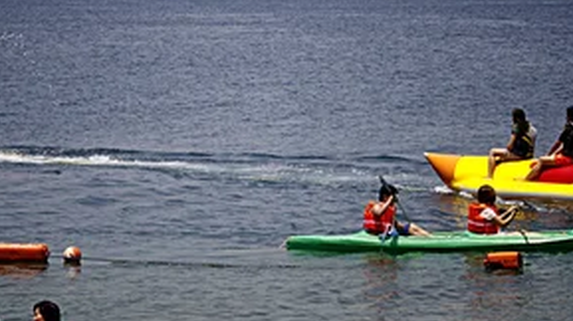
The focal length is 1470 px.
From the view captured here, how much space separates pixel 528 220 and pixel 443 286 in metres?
7.30

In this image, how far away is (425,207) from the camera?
3924 cm

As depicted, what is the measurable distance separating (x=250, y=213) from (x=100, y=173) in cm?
825

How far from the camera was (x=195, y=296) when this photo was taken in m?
29.7

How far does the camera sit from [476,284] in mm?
30533

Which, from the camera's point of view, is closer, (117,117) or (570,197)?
(570,197)

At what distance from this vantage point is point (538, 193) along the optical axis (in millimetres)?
39035

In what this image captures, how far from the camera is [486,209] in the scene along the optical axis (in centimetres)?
3296

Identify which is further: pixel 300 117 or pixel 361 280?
pixel 300 117

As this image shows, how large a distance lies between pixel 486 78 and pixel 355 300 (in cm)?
5150

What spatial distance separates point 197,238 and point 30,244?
4.10m

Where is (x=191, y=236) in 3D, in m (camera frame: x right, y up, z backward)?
(-2.31, -1.85, -35.61)

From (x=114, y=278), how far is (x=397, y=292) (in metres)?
6.08

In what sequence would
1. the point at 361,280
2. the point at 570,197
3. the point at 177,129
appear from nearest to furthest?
1. the point at 361,280
2. the point at 570,197
3. the point at 177,129

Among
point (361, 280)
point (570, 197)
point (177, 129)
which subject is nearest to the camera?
point (361, 280)

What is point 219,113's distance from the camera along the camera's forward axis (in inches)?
2475

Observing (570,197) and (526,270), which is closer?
(526,270)

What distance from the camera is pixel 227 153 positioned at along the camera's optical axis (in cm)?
4987

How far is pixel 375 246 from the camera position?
32818mm

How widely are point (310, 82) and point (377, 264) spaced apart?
155ft

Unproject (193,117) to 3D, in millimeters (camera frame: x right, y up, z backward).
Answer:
(-3891, 1779, -61160)

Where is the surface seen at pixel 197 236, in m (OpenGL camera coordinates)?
(-2.16, -1.85, -35.61)

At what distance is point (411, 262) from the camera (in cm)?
3231
